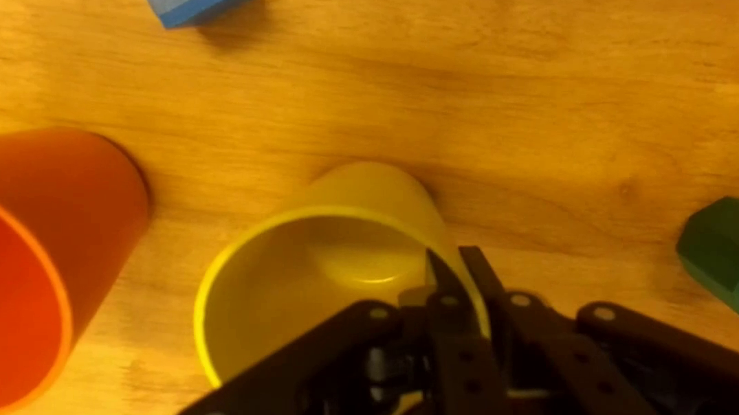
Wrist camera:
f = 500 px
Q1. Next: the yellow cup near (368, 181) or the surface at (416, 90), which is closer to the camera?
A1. The yellow cup near (368, 181)

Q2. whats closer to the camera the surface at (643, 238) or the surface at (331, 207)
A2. The surface at (331, 207)

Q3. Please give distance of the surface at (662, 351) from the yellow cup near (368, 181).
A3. Approx. 94 millimetres

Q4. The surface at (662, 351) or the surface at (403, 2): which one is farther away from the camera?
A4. The surface at (403, 2)

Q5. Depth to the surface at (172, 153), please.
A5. Approx. 200 millimetres

